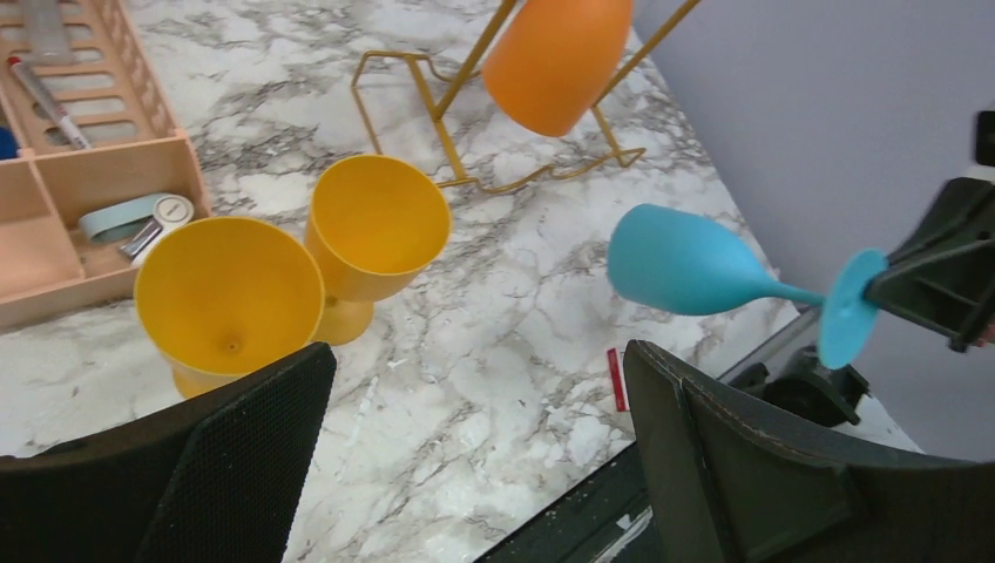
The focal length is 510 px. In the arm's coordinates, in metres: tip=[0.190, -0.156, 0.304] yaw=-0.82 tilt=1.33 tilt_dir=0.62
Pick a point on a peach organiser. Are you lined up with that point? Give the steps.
Peach organiser: pixel (63, 275)
Where the gripper would land if it went straight down: (309, 456)
Offset right in the image ≈ -0.175 m
Offset up in the image ≈ 0.103 m
Image right, in the arm's axes = (cos(yaw), sin(yaw)) = (cos(-0.82), sin(-0.82)) = (0.682, -0.731)
Image up, in the arm's axes = (-sin(yaw), cos(yaw)) = (0.731, 0.682)
Move = offset right * image right + offset up * image up = -0.175 * (0.682, -0.731) + 0.103 * (0.731, 0.682) = (-0.044, 0.198) m
New position = tip + move = (0.190, -0.156) + (-0.044, 0.198) = (0.146, 0.042) m
Length of the move = sqrt((-0.044)^2 + 0.198^2) = 0.203 m
Lined up (within 0.02 m)? 0.203 >= 0.02, so no
